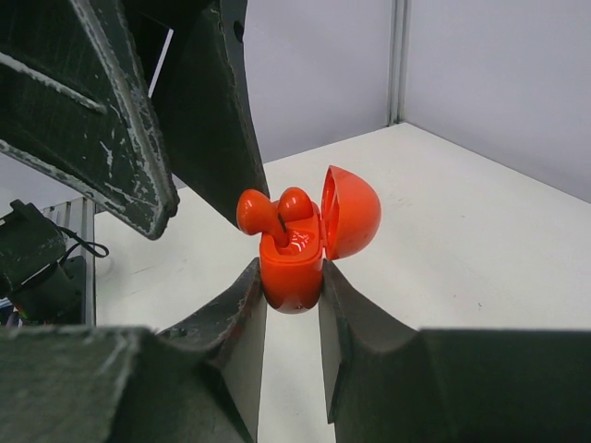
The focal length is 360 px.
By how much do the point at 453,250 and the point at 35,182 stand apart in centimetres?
73.2

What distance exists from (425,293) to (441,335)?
1.389 ft

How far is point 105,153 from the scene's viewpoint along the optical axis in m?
0.10

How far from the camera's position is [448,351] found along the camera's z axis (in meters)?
0.03

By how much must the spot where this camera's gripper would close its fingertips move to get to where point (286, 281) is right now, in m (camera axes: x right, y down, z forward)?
(-0.002, 0.000, -0.040)

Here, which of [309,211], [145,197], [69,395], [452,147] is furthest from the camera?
[452,147]

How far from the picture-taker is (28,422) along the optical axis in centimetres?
2.9

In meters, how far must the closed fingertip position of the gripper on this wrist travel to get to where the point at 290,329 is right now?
0.27

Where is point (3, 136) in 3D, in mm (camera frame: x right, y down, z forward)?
(-83, -25, 100)

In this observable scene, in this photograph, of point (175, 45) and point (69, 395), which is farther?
point (175, 45)

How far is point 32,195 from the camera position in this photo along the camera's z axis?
0.67 m

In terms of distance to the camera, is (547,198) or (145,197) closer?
(145,197)

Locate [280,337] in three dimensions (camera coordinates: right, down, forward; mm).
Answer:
(-18, 125, 397)

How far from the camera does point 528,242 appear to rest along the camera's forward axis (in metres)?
0.48

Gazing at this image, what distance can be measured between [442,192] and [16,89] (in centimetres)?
59.3

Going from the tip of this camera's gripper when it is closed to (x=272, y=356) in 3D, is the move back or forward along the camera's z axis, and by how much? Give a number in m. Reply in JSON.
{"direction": "forward", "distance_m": 0.228}

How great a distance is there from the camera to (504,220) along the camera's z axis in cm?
52.5

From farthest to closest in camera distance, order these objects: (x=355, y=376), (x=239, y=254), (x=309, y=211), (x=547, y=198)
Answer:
1. (x=547, y=198)
2. (x=239, y=254)
3. (x=309, y=211)
4. (x=355, y=376)

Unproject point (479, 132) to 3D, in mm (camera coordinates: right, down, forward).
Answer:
(360, -180, 702)

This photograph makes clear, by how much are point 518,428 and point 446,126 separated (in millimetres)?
840

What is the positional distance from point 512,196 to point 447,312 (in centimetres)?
28.4

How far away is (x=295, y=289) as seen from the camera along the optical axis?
0.11 metres

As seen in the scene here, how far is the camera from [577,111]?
0.53 m

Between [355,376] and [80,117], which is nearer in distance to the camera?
[355,376]

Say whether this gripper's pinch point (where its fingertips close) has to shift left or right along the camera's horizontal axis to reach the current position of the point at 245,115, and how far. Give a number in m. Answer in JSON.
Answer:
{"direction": "left", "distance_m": 0.018}

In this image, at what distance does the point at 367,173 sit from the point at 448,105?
254 mm

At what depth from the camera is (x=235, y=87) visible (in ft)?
0.44
